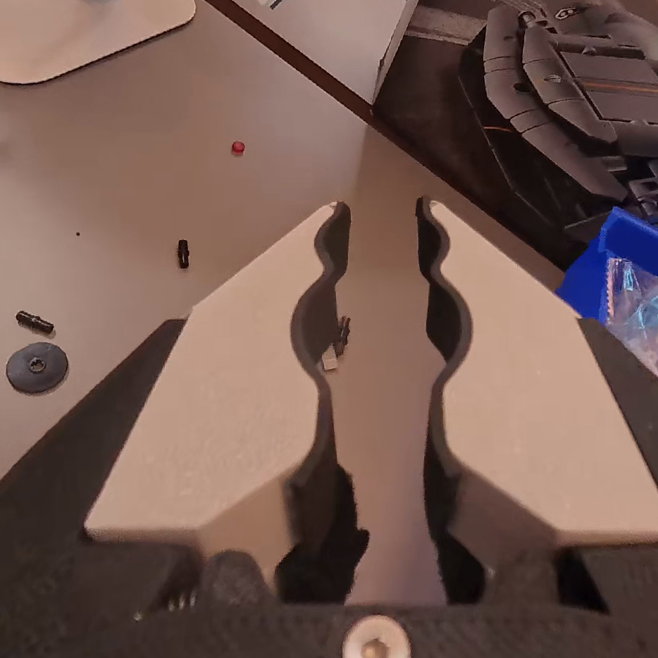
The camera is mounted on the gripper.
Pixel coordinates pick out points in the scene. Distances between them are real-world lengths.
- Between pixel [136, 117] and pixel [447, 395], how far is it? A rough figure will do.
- Around 13 inches.
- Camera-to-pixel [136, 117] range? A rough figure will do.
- 14 inches, roughly.
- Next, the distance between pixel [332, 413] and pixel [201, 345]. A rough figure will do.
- Looks like 9 inches.
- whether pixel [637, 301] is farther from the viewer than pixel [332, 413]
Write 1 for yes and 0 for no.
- 0
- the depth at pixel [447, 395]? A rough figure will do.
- It's about 3 inches away.
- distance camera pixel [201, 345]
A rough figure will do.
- It's 4 inches away.
